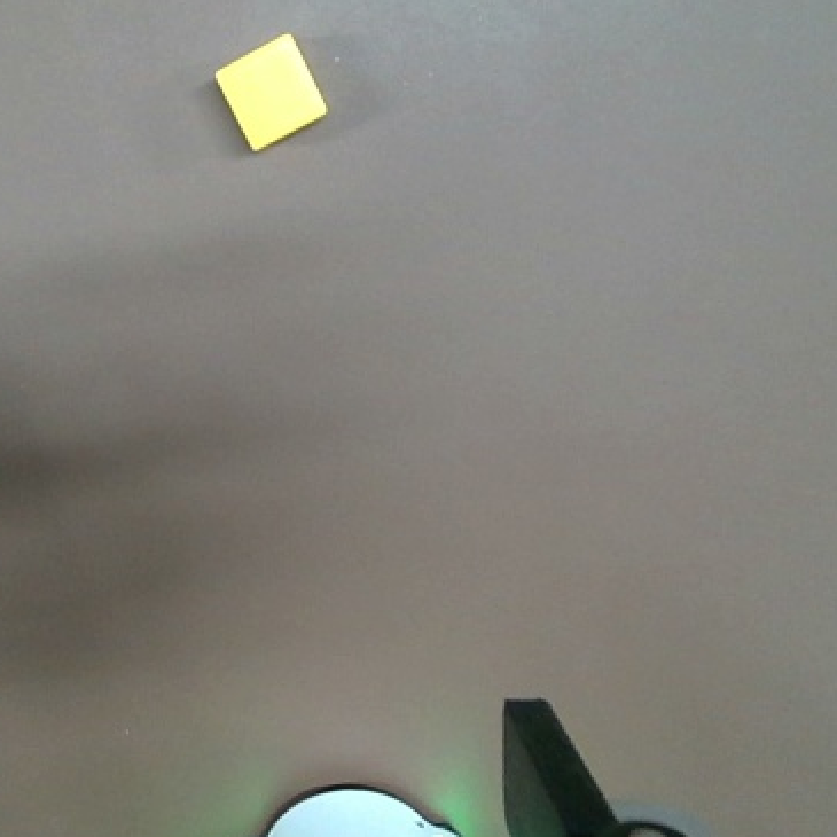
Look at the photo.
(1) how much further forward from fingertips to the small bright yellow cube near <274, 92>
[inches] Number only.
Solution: 14.8
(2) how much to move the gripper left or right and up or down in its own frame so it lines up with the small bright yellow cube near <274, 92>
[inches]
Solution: left by 0.1 and up by 7.6
